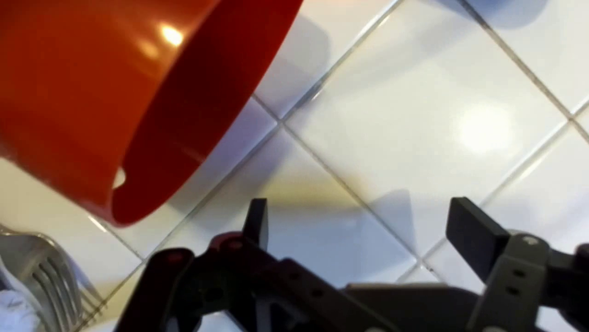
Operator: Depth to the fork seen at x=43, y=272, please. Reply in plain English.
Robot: 19.0 cm, roughly.
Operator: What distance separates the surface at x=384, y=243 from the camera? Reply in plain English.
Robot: I'd estimate 19.0 cm.
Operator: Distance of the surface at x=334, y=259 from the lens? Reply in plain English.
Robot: 19.1 cm.
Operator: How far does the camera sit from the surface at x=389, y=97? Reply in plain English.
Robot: Approximately 18.1 cm.
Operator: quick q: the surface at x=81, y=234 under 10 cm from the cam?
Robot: No
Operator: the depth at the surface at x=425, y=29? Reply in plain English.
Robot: About 17.7 cm from the camera.
